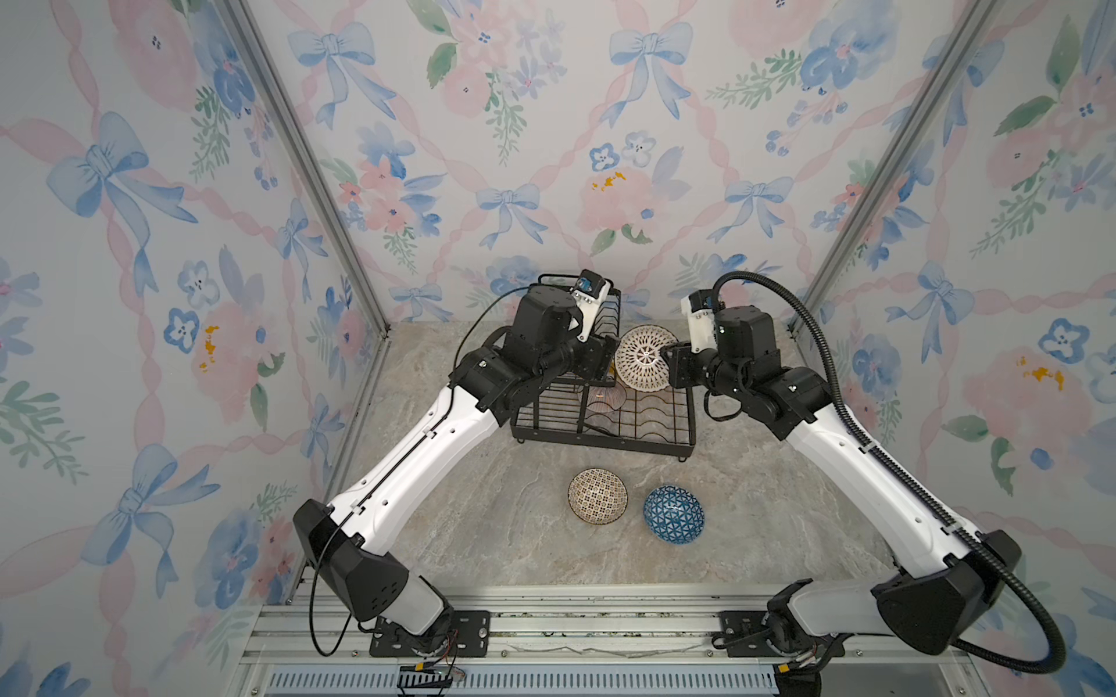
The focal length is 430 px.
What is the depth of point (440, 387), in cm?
109.4
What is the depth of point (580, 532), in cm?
86.9
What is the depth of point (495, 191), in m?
0.971
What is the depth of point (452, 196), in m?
0.973
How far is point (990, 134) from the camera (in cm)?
70.3
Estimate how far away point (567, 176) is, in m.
0.945
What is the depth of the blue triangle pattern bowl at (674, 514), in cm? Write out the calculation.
Real size: about 11.0 cm
Edges: (655, 534), (694, 495)
Apparent size = sqrt((694 - 655)^2 + (534 - 495)^2) = 55 px
Distance = focal length * real size / apparent size = 430 * 11.0 / 55 = 86.0 cm
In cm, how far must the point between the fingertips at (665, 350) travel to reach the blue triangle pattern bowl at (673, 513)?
35.2
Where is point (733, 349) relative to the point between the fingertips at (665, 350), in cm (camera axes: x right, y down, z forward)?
4.2, 0.8, -19.9
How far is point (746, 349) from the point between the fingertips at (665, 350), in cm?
22.0
